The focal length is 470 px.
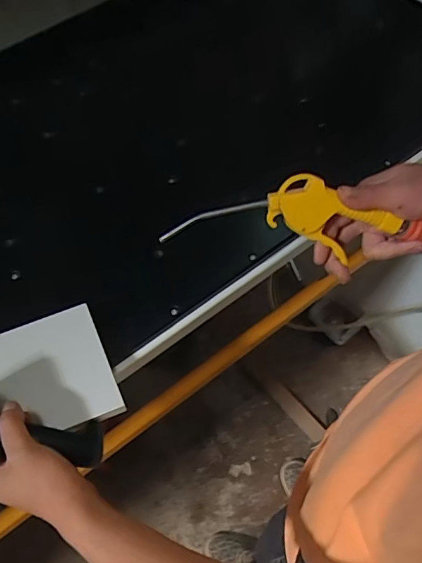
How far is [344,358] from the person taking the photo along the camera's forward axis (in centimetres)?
156.7

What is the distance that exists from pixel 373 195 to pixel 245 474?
1.14 metres

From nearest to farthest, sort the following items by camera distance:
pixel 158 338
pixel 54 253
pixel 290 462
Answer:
pixel 158 338, pixel 54 253, pixel 290 462

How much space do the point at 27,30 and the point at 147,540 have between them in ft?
3.94

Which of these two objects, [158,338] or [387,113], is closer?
[158,338]

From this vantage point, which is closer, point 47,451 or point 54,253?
point 47,451

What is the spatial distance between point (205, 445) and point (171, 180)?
3.168 feet

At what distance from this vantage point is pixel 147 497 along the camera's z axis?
4.270 feet

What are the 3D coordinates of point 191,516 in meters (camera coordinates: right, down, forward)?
(-0.056, 0.687, 1.299)

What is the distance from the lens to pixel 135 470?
1301 millimetres

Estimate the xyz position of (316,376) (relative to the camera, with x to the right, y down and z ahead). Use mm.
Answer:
(347, 319, 1560)

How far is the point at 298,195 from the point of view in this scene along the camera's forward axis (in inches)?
17.49

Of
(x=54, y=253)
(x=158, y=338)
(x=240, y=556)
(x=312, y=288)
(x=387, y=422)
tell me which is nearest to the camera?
(x=387, y=422)

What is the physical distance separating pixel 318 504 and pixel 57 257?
450mm

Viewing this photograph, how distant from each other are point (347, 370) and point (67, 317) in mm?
1200

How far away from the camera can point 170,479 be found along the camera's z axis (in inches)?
52.83

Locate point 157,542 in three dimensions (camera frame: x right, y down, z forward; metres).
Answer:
(-0.044, 0.216, 0.364)

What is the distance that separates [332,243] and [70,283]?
0.36 metres

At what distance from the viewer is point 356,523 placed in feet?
1.24

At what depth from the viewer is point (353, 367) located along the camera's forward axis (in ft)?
5.07

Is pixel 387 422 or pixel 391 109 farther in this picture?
pixel 391 109

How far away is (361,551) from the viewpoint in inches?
14.49

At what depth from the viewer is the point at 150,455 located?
1334 mm
